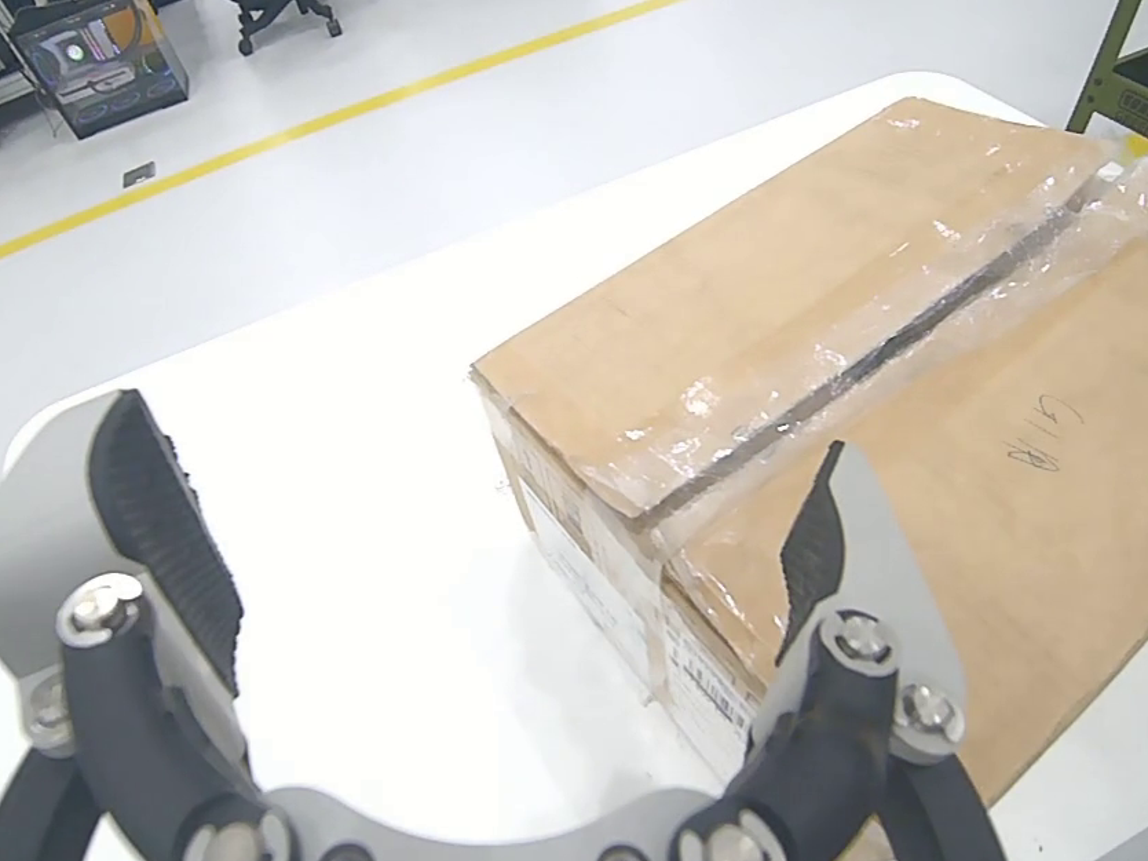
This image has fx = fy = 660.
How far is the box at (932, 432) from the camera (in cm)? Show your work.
True size ≈ 24.2 cm
Opposite edges: (707, 219), (1146, 635)
Apparent size = √((1146 − 707)² + (635 − 219)²) = 605 px
Depth = focal length × true size ÷ apparent size = 660 × 24.2 ÷ 605 = 26.4 cm
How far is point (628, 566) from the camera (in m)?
0.256
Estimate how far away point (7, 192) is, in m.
2.386
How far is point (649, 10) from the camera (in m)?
2.326
